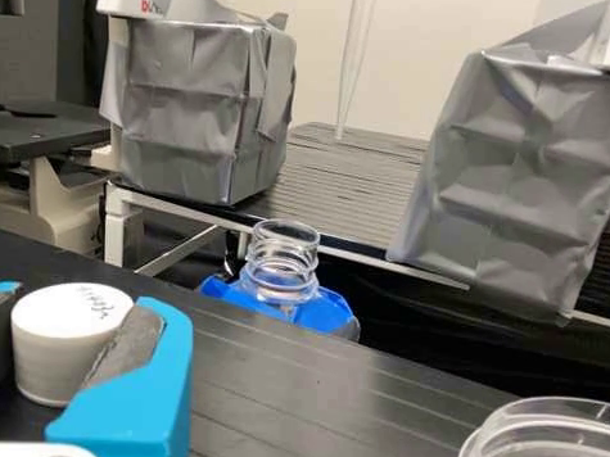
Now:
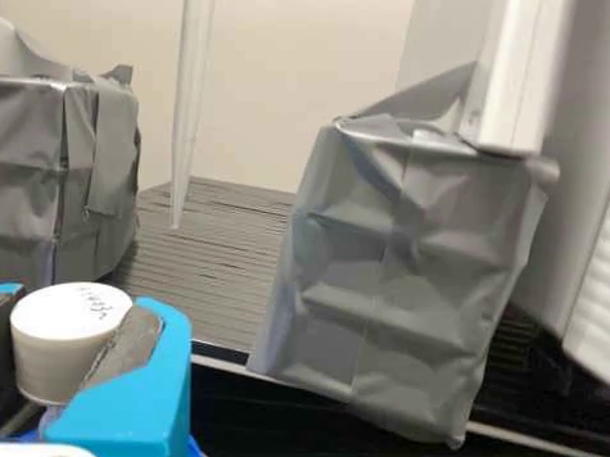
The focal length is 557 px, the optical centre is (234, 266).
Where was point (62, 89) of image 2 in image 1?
[250, 31]
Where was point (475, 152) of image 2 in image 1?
[600, 72]
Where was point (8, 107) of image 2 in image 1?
[206, 47]
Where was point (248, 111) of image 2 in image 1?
[369, 70]
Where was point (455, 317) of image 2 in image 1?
[572, 212]
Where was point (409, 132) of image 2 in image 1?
[544, 58]
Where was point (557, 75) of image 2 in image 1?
out of view
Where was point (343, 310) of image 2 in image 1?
[474, 207]
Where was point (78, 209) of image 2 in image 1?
[252, 131]
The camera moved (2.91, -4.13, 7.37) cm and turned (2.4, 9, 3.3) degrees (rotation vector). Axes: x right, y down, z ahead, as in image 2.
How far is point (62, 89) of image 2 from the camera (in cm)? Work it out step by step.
Same point in image 1: (250, 31)
Lens distortion: small
Without the rotation = (250, 31) rotated by (-2.4, -9, -3.3) degrees = (150, 58)
Shift in x = 150 - 62 = 88 px
Pixels from centre = 150 - 234 = -84 px
Depth = (focal length * move right - pixels from centre * move ahead) / shift = (557 * 2.91 - (-84) * 7.37) / 88 = (1620.87 - (-619.08)) / 88 = 2239.95 / 88 = 25.5 cm
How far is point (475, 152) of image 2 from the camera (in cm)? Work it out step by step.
Same point in image 1: (600, 72)
Lens distortion: too large to triangulate
Depth by eye ~ 19.5 cm
